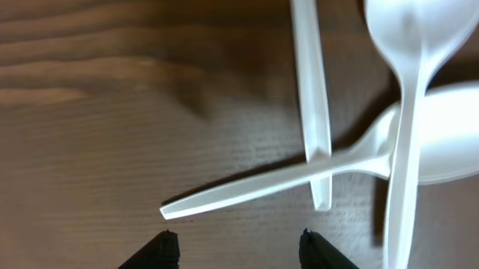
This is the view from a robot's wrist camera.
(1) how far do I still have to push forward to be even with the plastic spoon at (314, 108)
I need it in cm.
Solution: 5.1cm
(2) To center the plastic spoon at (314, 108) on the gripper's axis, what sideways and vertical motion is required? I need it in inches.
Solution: right: 1.4in, up: 1.2in
